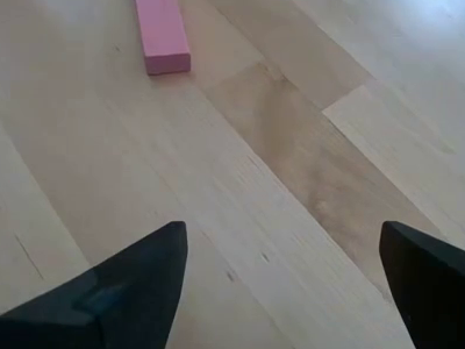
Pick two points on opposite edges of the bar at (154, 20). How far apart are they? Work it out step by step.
True size ≈ 2.4 cm
Edges: (138, 23), (181, 16)
Size in pixels = sqrt((181 - 138)^2 + (23 - 16)^2) = 44 px
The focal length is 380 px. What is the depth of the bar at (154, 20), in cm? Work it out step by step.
Distance = focal length * true size / size in pixels = 380 * 2.4 / 44 = 20.7 cm
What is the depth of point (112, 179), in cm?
17.9
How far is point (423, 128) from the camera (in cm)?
21.7
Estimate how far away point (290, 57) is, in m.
0.230
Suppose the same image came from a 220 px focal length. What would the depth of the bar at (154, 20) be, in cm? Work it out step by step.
Distance = focal length * true size / size in pixels = 220 * 2.4 / 44 = 12.0 cm
